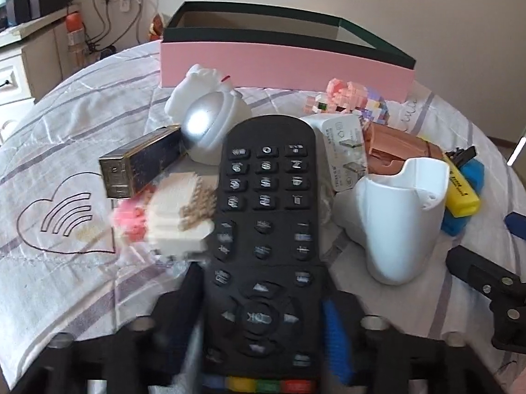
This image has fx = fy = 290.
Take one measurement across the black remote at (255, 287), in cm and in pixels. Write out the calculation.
Actual size ≈ 4.3 cm
Endpoints: (205, 283), (321, 294)
Apparent size = √((321 − 205)² + (294 − 283)²) = 117 px
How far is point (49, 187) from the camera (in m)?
0.149
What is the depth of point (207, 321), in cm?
9.4
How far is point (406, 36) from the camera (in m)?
1.331
